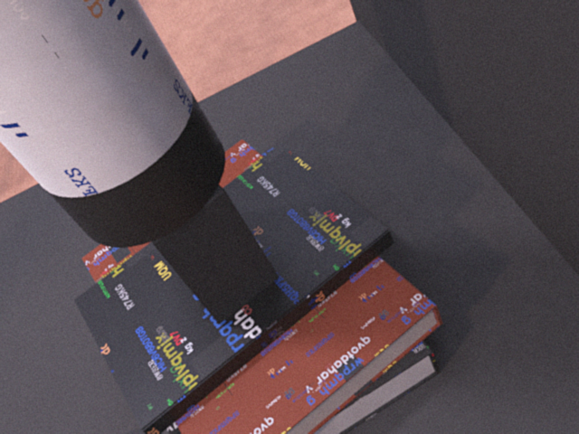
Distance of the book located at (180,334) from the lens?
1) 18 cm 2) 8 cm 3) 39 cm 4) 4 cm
3)
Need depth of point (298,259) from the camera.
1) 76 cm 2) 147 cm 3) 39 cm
3)
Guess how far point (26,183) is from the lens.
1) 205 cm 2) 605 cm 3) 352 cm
1)
